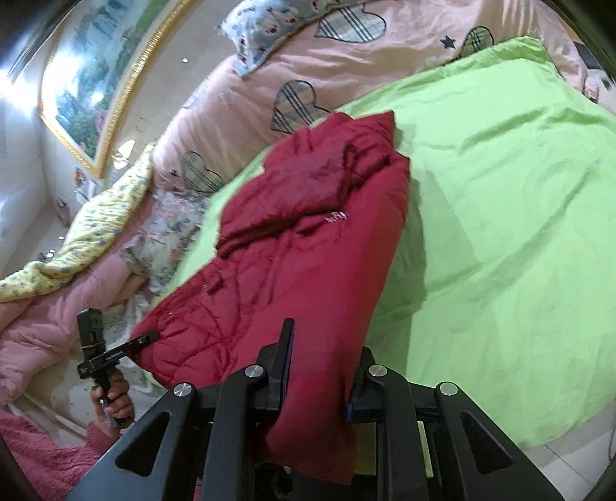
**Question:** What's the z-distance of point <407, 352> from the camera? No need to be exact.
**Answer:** about 18 centimetres

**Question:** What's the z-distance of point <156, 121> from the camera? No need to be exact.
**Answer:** about 87 centimetres

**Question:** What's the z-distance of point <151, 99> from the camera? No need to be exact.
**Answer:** about 76 centimetres

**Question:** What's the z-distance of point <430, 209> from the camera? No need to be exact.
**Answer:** about 25 centimetres

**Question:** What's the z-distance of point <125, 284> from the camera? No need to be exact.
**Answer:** about 72 centimetres

